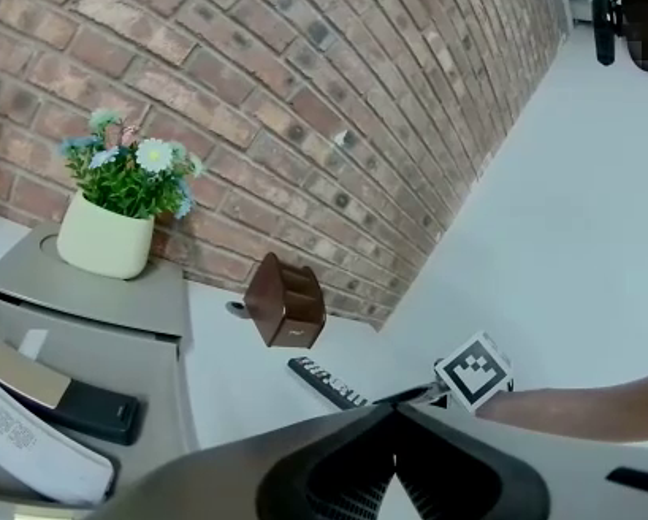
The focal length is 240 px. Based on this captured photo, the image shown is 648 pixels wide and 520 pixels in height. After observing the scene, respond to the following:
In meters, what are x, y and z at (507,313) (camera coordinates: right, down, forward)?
(0.538, 0.150, 0.560)

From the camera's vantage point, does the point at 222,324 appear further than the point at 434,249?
No

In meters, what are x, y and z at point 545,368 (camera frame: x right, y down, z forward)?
(0.588, 0.290, 0.426)

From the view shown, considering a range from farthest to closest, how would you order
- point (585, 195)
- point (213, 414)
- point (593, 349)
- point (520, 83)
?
point (520, 83)
point (585, 195)
point (593, 349)
point (213, 414)

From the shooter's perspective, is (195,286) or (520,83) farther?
(520,83)

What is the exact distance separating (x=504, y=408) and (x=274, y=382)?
1.022ft

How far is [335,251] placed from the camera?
2.033 ft

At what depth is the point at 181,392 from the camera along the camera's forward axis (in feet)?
0.799

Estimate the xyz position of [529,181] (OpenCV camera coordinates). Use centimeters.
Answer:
(67.9, -30.0, 61.8)

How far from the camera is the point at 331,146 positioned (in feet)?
1.631

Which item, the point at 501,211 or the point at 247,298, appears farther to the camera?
the point at 501,211

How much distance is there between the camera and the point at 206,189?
43.1cm

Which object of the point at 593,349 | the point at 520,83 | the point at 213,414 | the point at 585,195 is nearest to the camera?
the point at 213,414

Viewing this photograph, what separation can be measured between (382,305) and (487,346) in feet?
2.019

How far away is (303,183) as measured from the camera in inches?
20.00

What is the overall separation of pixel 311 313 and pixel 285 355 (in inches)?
4.05

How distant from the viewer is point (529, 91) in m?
0.664

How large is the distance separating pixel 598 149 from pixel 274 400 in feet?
3.753

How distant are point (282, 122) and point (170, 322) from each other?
375 mm

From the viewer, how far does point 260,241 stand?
52.1 cm

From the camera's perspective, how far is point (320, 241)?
0.588 m

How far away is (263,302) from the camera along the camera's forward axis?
0.457 m

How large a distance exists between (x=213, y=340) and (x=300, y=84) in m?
0.459
